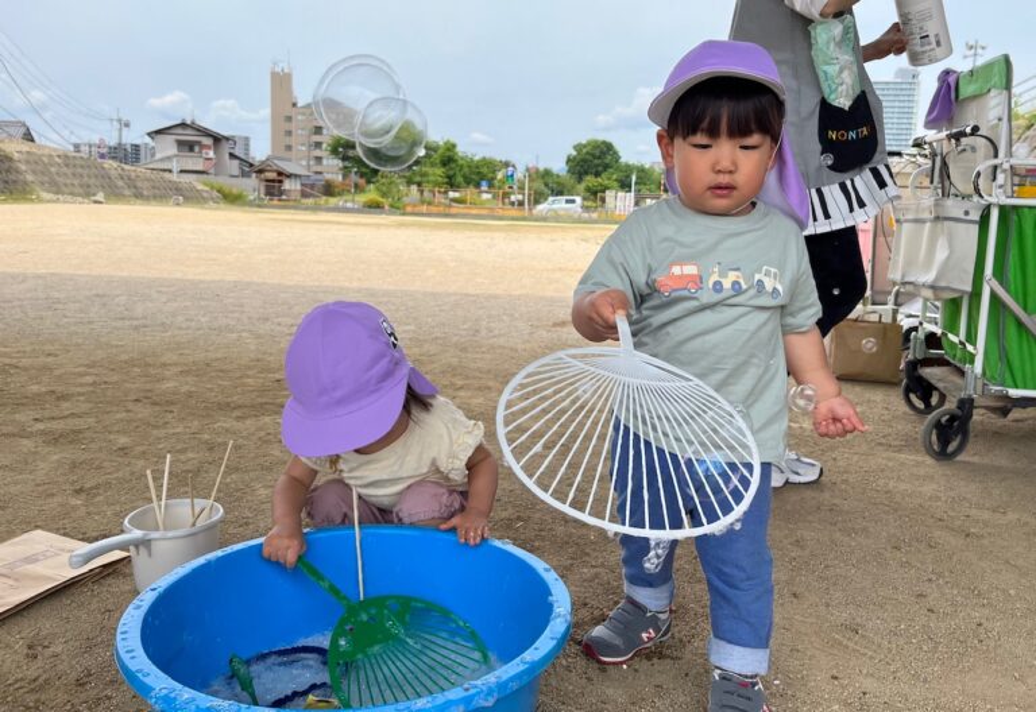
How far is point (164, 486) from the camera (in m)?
1.855
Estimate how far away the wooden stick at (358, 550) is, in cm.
158.3
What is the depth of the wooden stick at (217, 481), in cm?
190.0
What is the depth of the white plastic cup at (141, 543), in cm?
172.5
